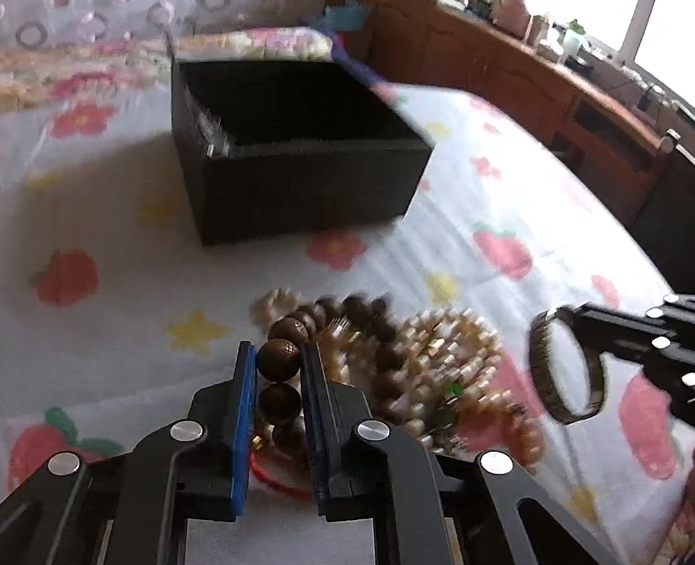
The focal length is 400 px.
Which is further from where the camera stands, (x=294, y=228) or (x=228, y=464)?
(x=294, y=228)

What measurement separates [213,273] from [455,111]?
34.2cm

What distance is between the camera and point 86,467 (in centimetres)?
6.0

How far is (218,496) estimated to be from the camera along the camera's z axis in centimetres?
6.5

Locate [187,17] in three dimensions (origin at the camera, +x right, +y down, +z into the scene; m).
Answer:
(-0.730, -1.289, 1.519)

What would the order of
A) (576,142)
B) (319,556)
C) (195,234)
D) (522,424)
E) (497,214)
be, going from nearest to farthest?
(319,556)
(522,424)
(195,234)
(497,214)
(576,142)

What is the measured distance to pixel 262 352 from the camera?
0.12 metres

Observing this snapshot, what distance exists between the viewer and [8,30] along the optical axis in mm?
1007

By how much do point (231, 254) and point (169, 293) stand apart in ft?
0.13

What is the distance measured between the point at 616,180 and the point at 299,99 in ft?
3.94

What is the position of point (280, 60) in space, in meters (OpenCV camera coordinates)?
(-0.042, -0.154, 0.244)

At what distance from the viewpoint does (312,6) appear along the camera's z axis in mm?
1789

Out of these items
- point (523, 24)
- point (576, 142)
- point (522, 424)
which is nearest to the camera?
point (522, 424)

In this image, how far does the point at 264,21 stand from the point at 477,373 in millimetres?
2122

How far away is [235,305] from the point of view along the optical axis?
0.18 meters

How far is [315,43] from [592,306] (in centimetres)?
125.5

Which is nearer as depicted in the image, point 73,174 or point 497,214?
point 73,174

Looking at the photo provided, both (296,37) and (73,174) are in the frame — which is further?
(296,37)

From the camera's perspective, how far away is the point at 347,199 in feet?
0.68

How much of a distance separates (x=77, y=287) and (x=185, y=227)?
6.6cm

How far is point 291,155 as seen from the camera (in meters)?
0.17

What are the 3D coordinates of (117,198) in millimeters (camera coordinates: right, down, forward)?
(-129, -47, 196)

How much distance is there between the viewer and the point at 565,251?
0.28 m
